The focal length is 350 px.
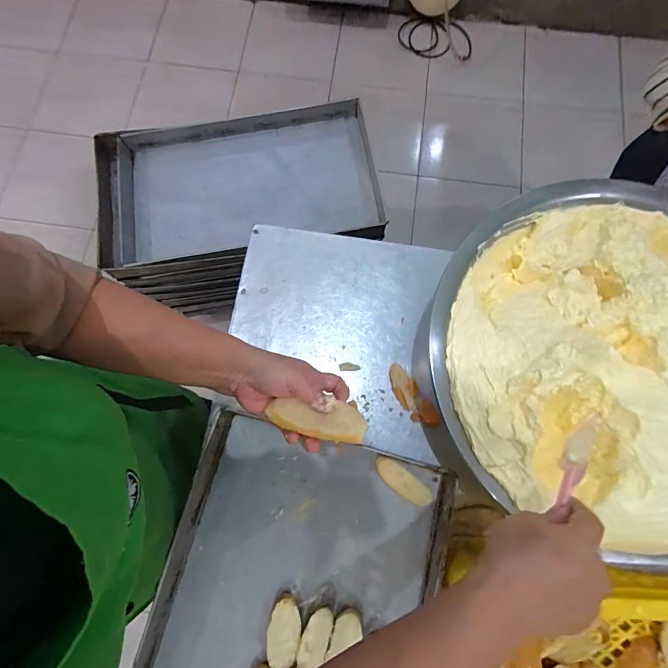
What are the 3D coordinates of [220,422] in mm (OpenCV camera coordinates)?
(-173, 134, 527)

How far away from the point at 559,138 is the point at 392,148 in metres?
0.746

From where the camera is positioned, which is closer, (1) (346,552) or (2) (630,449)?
(2) (630,449)

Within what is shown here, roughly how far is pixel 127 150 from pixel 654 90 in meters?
1.119

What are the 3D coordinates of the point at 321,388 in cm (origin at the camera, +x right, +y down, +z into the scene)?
(-1.4, 6.2, 39.3)

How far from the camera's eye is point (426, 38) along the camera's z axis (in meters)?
1.578

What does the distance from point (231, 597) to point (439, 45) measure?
6.913ft

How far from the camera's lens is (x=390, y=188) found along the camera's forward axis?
1.417m

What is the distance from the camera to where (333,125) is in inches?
37.21

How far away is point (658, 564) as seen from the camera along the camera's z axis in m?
0.390

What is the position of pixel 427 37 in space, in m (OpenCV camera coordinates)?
(0.427, -1.348, 1.576)

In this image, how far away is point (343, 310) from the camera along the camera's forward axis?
61.6 cm

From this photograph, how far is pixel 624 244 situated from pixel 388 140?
1.348m

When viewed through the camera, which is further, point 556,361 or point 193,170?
point 193,170

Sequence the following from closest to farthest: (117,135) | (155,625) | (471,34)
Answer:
(155,625) < (117,135) < (471,34)

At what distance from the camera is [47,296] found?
10.37 inches

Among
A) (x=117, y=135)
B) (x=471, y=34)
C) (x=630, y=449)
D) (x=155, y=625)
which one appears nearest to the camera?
(x=630, y=449)

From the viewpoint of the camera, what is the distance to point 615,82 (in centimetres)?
151.7

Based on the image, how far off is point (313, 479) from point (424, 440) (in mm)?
189

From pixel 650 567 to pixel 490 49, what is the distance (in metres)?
1.924

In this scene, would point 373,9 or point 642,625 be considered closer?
point 642,625

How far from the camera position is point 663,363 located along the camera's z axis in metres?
0.374

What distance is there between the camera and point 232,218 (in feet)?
2.941
